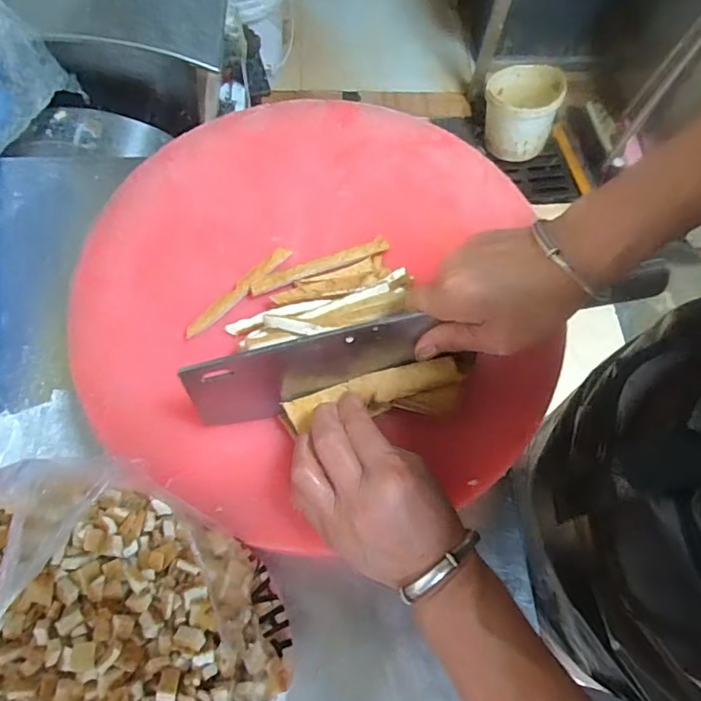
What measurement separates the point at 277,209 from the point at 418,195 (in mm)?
130

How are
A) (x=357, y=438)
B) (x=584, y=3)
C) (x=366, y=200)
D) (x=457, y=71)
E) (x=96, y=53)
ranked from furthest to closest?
(x=457, y=71) → (x=584, y=3) → (x=96, y=53) → (x=366, y=200) → (x=357, y=438)

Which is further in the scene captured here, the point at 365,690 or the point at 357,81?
the point at 357,81

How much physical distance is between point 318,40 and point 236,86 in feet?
3.220

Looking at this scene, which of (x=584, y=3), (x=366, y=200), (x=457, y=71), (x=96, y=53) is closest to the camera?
(x=366, y=200)

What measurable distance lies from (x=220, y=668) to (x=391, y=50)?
2.216m

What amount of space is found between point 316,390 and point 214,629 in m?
0.160

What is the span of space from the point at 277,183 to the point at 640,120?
1.434m

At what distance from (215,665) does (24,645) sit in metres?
0.104

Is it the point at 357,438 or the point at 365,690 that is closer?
the point at 357,438

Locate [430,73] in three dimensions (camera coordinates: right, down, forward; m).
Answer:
(0.316, -1.089, 2.016)

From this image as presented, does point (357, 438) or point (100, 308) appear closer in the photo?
point (357, 438)

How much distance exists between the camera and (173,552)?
32.5cm

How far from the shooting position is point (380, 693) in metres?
0.389

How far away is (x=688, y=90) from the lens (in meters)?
1.394

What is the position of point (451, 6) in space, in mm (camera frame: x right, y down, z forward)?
(391, -1332, 1984)

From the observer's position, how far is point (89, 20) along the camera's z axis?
632mm

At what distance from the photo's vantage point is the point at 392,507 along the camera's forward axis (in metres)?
0.291

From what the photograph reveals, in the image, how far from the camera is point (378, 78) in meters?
2.052

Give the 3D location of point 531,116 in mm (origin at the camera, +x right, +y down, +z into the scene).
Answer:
(545, -704, 1545)

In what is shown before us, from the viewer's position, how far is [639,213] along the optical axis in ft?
0.920

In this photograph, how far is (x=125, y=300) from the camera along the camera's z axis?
41.3cm

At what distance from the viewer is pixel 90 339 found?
0.399m
